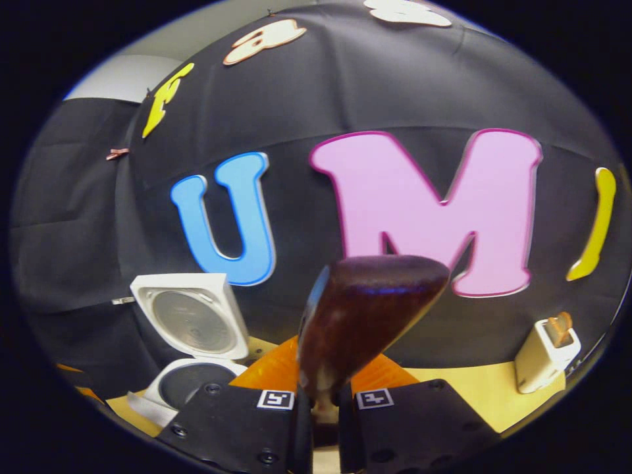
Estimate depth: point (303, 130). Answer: 30.9 centimeters
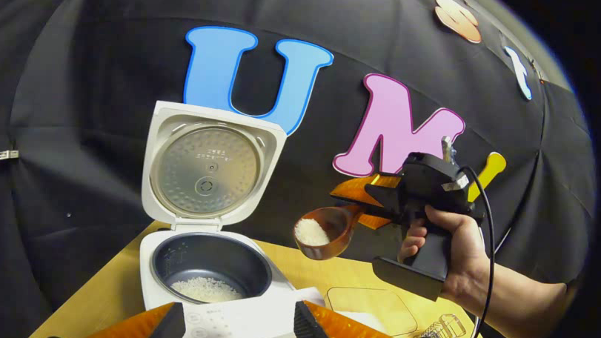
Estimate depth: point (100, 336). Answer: 5.3 centimeters
